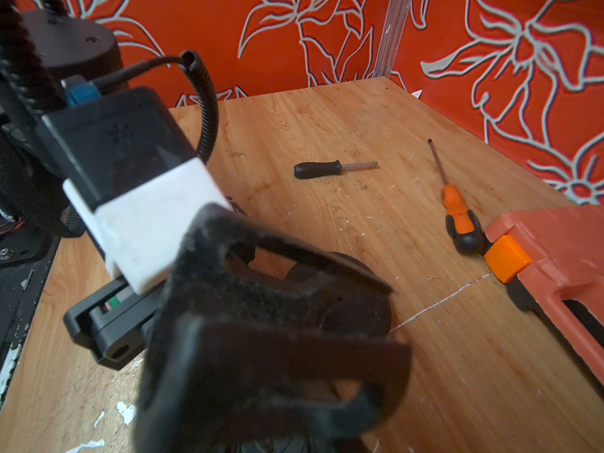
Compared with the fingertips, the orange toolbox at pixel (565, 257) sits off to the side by 0.273 meters to the right.
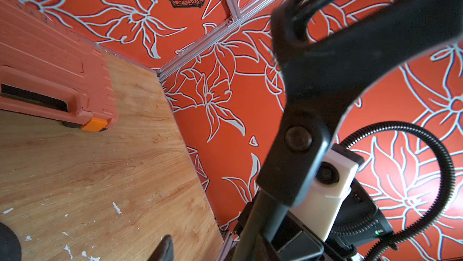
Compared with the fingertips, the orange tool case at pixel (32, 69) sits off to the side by 0.285 meters to the left.
